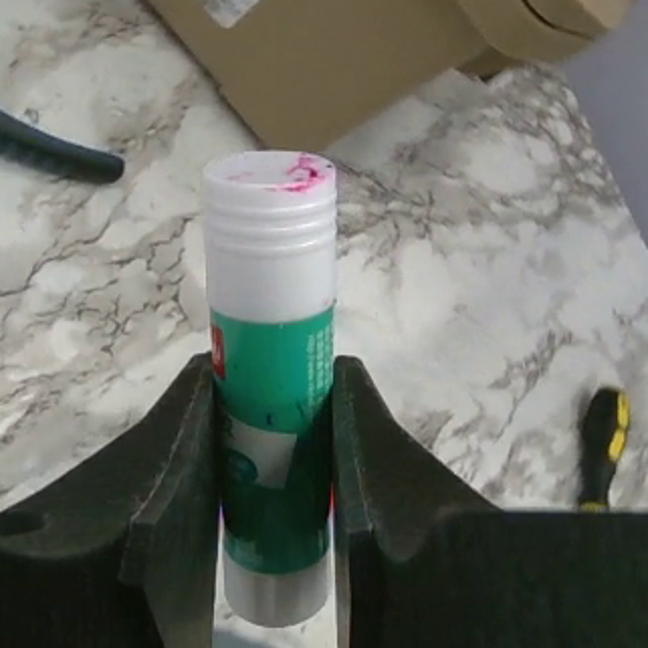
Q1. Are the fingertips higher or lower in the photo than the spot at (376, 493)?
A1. higher

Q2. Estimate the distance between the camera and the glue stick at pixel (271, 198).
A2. 108 mm

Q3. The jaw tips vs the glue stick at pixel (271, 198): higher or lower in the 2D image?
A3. lower

